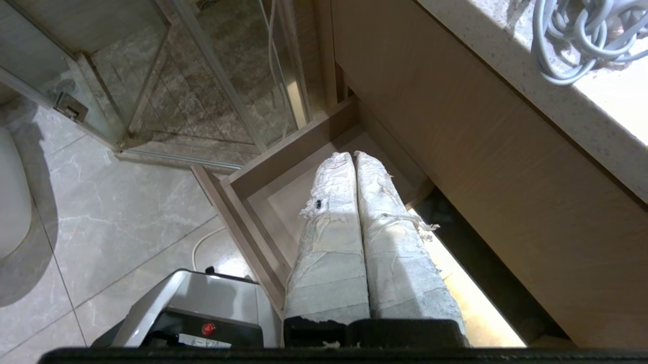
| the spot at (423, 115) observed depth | 49.7 centimeters |
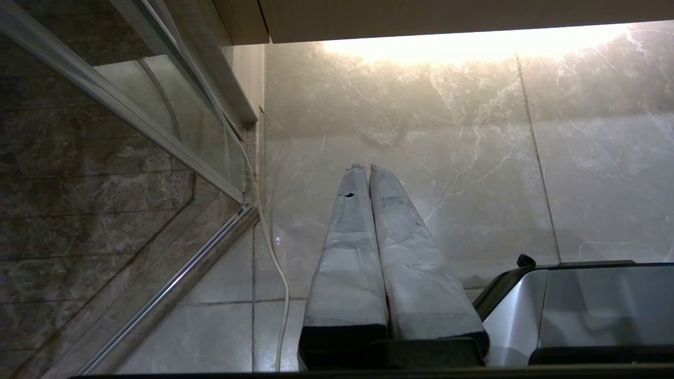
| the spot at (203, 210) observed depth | 65.5 centimeters |
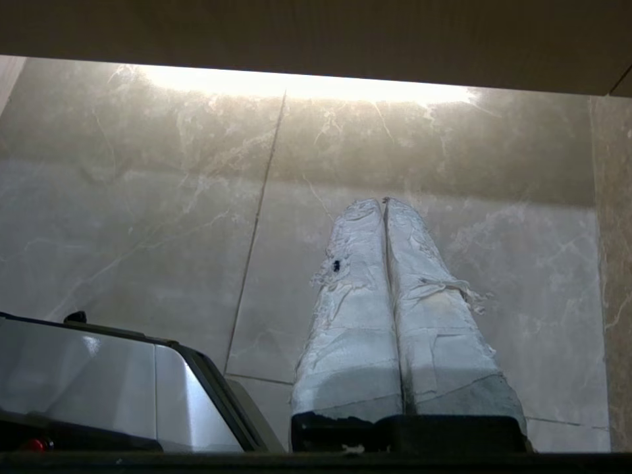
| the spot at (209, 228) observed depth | 73.8 centimeters |
